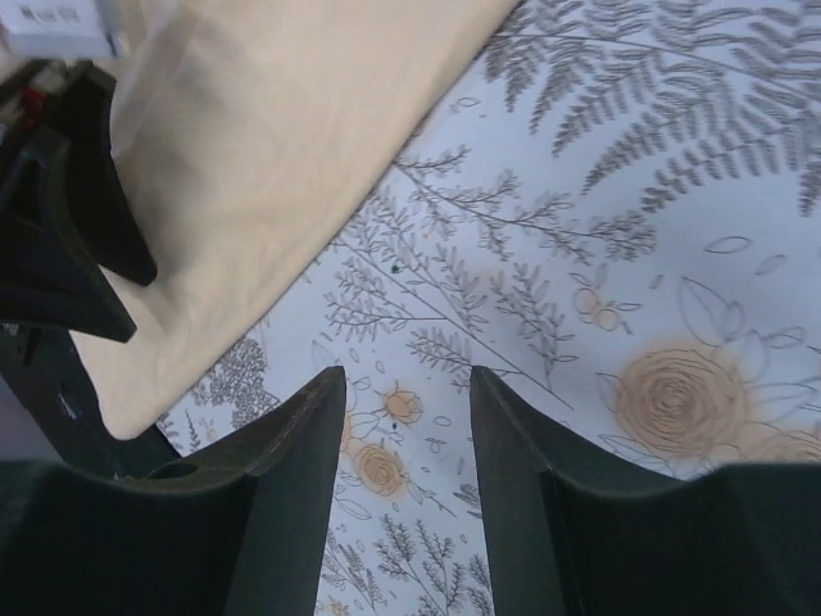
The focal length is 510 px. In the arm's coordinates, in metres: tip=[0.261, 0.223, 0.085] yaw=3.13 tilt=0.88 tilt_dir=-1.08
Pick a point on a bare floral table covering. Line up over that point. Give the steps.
Bare floral table covering: at (594, 227)
Spot straight below the gripper: (495, 339)
Gap right in the image ≈ 0.038 m
Gap up in the image ≈ 0.045 m
Image right, in the arm's axes = (cos(yaw), sin(yaw)) = (cos(3.13), sin(3.13)) = (-1.000, 0.012)
Image up, in the arm's axes = (-sin(yaw), cos(yaw)) = (-0.012, -1.000)
Move = gap right · image right + gap up · image up = 0.038 · (-1.000, 0.012) + 0.045 · (-0.012, -1.000) = (-0.039, -0.045) m
New position = tip + move = (0.261, 0.223) + (-0.039, -0.045) = (0.222, 0.178) m
Length of the move = √((-0.039)² + (-0.045)²) = 0.060 m
Lined up before moving (within 0.02 m)? 0.060 ≥ 0.02, so no
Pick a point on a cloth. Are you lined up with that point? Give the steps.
Cloth: at (261, 114)
Spot straight below the gripper: (495, 339)
Gap right in the image ≈ -0.119 m
Gap up in the image ≈ 0.104 m
Image right, in the arm's axes = (cos(yaw), sin(yaw)) = (cos(3.13), sin(3.13)) = (-1.000, 0.012)
Image up, in the arm's axes = (-sin(yaw), cos(yaw)) = (-0.012, -1.000)
Move = gap right · image right + gap up · image up = -0.119 · (-1.000, 0.012) + 0.104 · (-0.012, -1.000) = (0.118, -0.105) m
New position = tip + move = (0.261, 0.223) + (0.118, -0.105) = (0.379, 0.118) m
Length of the move = √(0.118² + (-0.105)²) = 0.158 m
Lined up (within 0.02 m)? 0.158 ≥ 0.02, so no
